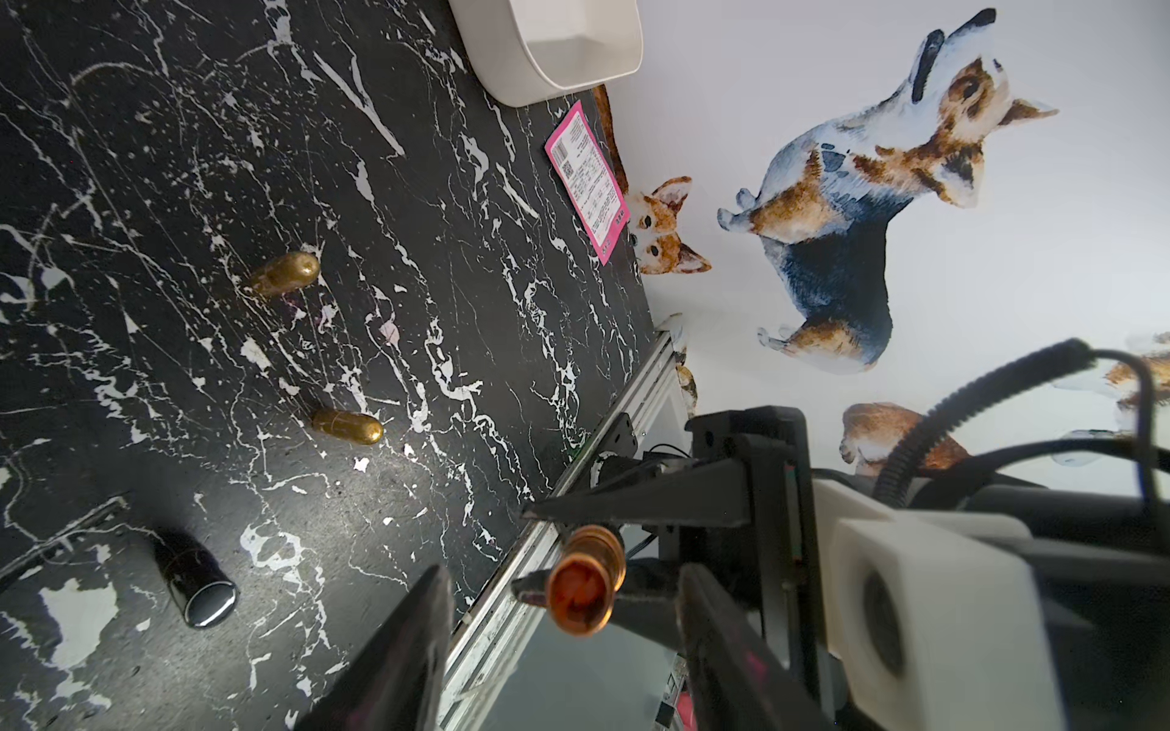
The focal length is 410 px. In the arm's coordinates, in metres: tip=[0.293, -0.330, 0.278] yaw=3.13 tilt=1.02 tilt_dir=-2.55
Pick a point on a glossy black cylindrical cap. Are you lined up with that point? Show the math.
Glossy black cylindrical cap: pixel (196, 586)
Spot straight below the gripper: (231, 457)
Offset right in the image ≈ -0.028 m
Offset up in the image ≈ -0.043 m
Image right, in the arm's axes = (cos(yaw), sin(yaw)) = (cos(3.13), sin(3.13)) = (-1.000, 0.012)
Image up, in the arm's axes = (-sin(yaw), cos(yaw)) = (-0.012, -1.000)
Move = offset right × image right + offset up × image up = -0.028 × (-1.000, 0.012) + (-0.043) × (-0.012, -1.000) = (0.029, 0.043) m
Goal = tip + move = (0.293, -0.330) + (0.029, 0.043) = (0.322, -0.287) m
Length of the move = √(0.029² + 0.043²) = 0.052 m
Lined up (within 0.02 m)? 0.052 ≥ 0.02, so no
